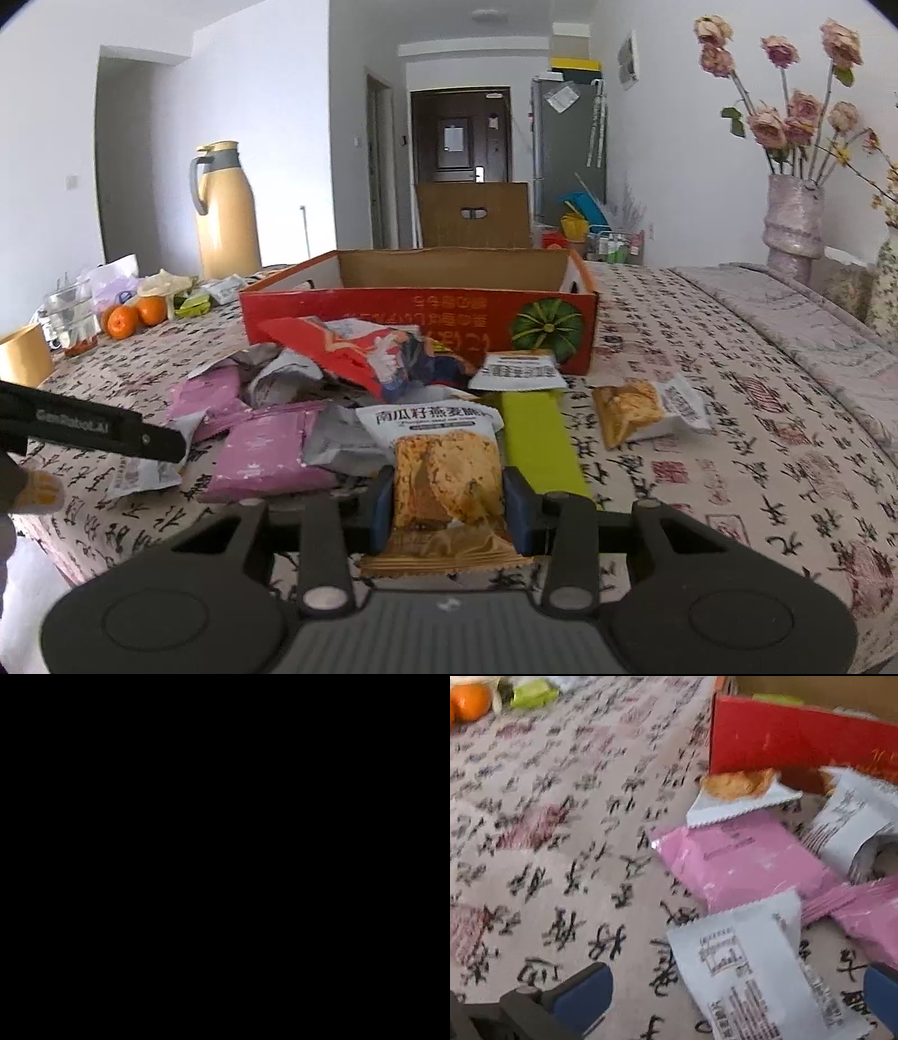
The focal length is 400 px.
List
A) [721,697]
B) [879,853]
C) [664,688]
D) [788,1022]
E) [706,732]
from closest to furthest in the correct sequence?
1. [788,1022]
2. [879,853]
3. [721,697]
4. [706,732]
5. [664,688]

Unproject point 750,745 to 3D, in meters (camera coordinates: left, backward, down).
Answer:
(-0.052, -0.272, -0.079)

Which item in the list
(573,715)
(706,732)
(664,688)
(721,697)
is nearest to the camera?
(721,697)

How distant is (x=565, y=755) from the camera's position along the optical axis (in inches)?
13.13

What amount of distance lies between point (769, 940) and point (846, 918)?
0.047 metres

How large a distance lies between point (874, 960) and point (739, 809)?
0.345 ft

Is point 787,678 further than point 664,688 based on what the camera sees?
No

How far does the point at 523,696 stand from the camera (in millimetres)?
420

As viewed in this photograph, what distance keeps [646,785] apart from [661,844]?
88 millimetres

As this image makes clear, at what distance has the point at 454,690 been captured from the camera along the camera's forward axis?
1.259ft

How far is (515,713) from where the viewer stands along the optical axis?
1.386ft

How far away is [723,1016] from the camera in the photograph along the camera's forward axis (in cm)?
14.3

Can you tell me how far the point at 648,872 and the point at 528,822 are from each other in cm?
9.5

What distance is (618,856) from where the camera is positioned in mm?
230

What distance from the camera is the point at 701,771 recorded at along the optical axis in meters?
0.310

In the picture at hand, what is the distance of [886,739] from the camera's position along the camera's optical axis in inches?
9.57

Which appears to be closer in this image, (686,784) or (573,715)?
(686,784)

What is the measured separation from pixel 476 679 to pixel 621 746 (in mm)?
218

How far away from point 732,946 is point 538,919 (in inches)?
3.83

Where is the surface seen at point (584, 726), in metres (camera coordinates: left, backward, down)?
(0.092, -0.382, -0.129)

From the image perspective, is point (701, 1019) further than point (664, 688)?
No

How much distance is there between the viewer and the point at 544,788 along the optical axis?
0.290m

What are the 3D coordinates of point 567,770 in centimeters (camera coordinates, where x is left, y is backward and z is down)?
(8.7, -31.2, -6.9)
